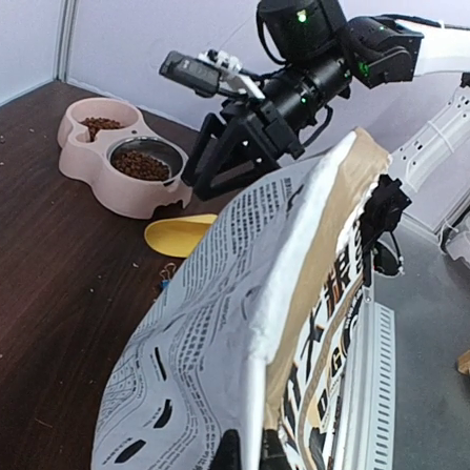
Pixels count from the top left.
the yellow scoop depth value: 43.5 cm.
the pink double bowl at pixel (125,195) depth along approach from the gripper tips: 39.0 cm.
